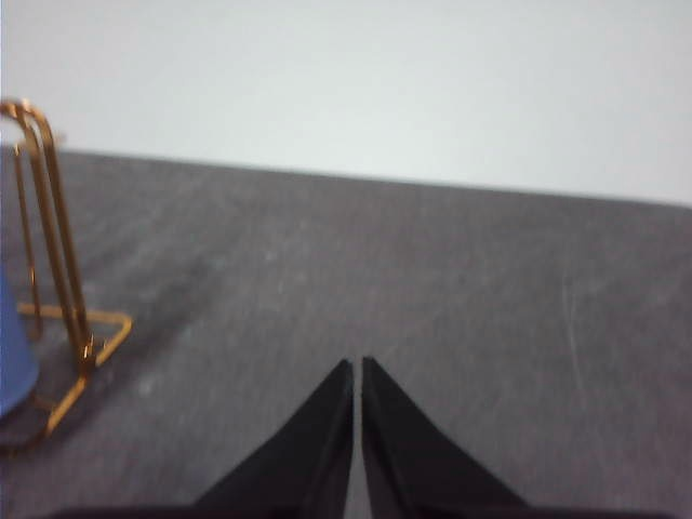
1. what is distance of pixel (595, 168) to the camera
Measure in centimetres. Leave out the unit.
67.9
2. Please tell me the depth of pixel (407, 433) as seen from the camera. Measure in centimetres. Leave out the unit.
8.5
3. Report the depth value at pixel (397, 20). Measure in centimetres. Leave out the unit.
61.5
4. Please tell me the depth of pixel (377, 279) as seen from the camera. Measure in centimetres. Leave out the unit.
45.1
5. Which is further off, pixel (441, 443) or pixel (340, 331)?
pixel (340, 331)
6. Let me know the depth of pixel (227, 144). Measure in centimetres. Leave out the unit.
71.1
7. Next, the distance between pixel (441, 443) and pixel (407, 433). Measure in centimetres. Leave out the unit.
0.6
